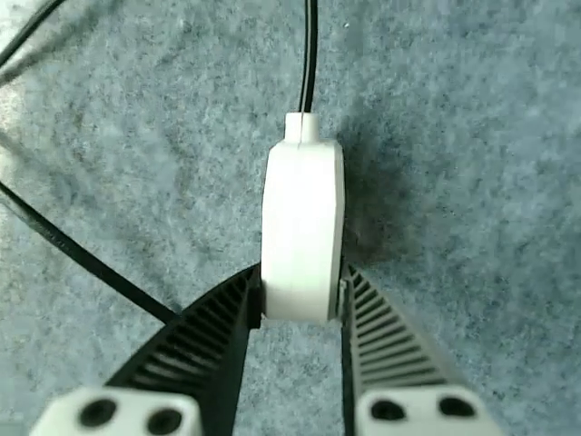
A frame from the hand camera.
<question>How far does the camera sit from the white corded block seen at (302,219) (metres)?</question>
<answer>0.115 metres</answer>
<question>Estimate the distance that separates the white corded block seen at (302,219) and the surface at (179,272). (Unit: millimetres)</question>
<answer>64 millimetres</answer>
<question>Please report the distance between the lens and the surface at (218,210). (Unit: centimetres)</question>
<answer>14.7 centimetres</answer>
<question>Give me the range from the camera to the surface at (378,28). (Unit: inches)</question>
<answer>4.9 inches</answer>
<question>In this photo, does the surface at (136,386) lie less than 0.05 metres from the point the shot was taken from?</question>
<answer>No</answer>
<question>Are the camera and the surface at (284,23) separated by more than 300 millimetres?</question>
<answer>No</answer>
